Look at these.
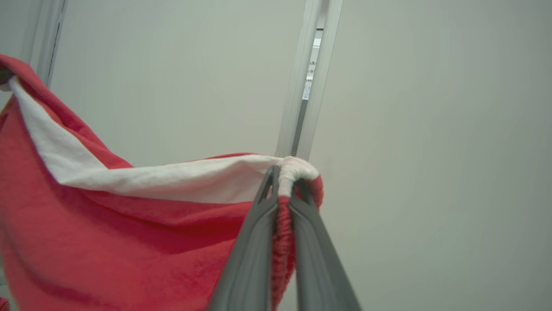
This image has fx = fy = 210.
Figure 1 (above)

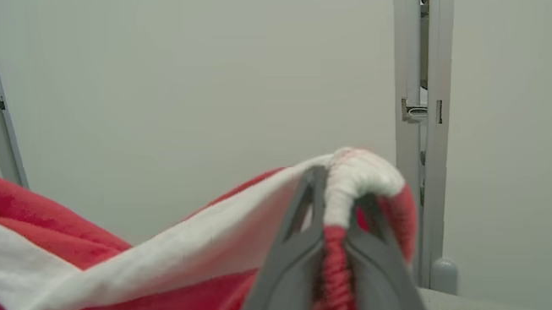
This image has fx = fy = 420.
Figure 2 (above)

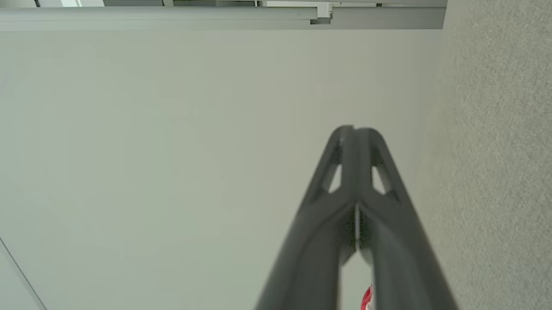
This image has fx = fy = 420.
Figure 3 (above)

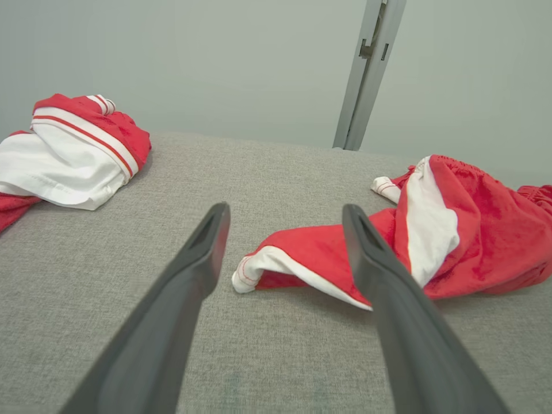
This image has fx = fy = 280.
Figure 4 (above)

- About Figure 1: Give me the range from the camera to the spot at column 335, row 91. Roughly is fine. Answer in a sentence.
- The distance between the lens and the spot at column 335, row 91 is 0.49 m.
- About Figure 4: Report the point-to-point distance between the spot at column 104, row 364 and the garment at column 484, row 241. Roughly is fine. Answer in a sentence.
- Measured point to point, the spot at column 104, row 364 and the garment at column 484, row 241 are 0.26 m apart.
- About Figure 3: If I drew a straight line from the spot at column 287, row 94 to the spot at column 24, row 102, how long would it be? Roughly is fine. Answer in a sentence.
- The direct distance between the spot at column 287, row 94 and the spot at column 24, row 102 works out to 0.42 m.
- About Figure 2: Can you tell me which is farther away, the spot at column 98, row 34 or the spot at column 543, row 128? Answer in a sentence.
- Of the spot at column 98, row 34 and the spot at column 543, row 128, the more distant from the viewpoint is the spot at column 98, row 34.
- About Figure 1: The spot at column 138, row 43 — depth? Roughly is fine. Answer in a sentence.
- The spot at column 138, row 43 appears at a camera distance of 0.67 m.
